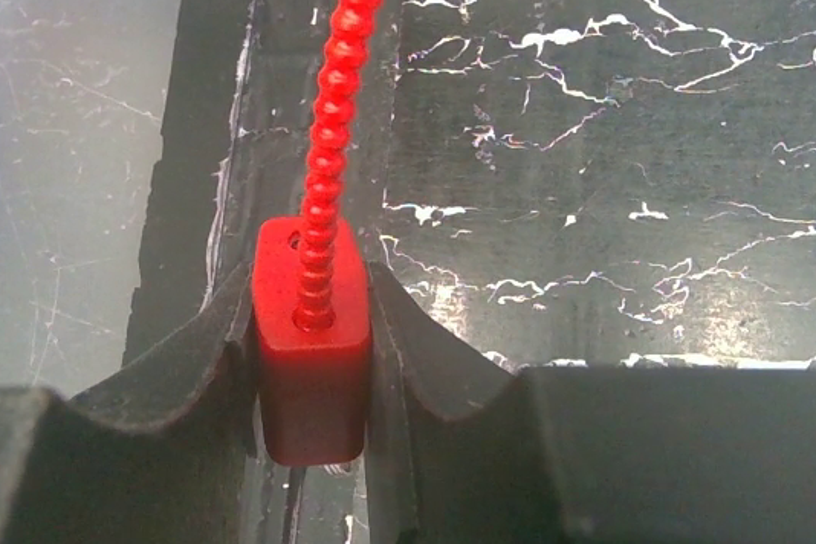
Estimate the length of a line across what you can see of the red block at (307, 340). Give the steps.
Actual size ~ 1.7 cm
Opposite edges: (259, 344), (370, 336)
Apparent size = sqrt((370 - 259)**2 + (344 - 336)**2) = 111 px
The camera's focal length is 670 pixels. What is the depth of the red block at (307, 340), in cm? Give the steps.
Distance = focal length * actual size / apparent size = 670 * 1.7 / 111 = 10.3 cm
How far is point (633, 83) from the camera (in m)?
0.328
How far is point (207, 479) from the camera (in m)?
0.068
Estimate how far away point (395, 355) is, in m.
0.090
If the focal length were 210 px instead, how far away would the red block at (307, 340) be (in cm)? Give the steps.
Distance = focal length * actual size / apparent size = 210 * 1.7 / 111 = 3.2 cm
